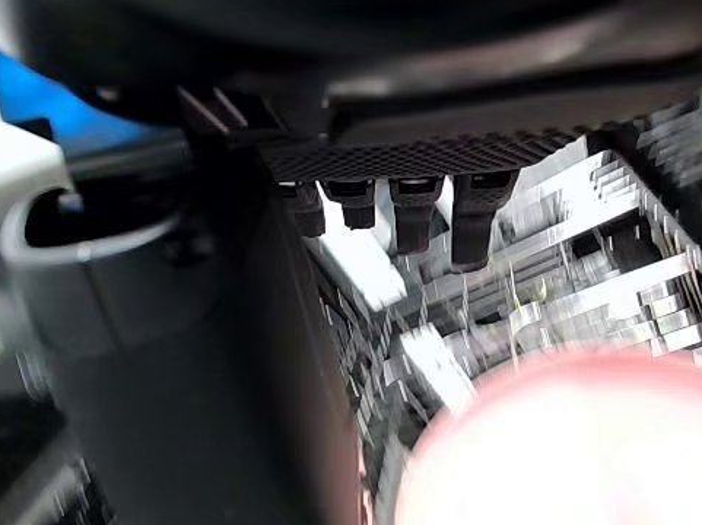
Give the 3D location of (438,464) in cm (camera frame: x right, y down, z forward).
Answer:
(5.2, 12.0, 25.2)

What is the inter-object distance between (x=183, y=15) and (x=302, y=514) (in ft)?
0.218

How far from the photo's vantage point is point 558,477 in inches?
8.95

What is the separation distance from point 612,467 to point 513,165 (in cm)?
21.6

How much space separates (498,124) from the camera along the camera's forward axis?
57 millimetres

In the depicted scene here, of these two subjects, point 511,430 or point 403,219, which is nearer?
point 403,219

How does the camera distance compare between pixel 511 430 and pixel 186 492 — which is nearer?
pixel 186 492

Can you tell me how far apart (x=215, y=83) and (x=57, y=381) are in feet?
0.126

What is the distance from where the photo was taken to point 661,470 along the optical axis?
209mm

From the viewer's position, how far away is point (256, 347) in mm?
57

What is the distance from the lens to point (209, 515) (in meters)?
0.061

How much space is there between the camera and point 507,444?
245 millimetres

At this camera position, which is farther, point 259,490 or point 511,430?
point 511,430

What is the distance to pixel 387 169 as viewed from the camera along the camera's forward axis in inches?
3.23

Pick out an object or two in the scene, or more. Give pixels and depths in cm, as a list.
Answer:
- pink bowl [597,499]: 21.5 cm

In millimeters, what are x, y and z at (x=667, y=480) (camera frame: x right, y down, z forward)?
(159, 109, 205)

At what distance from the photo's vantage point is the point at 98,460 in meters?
0.057
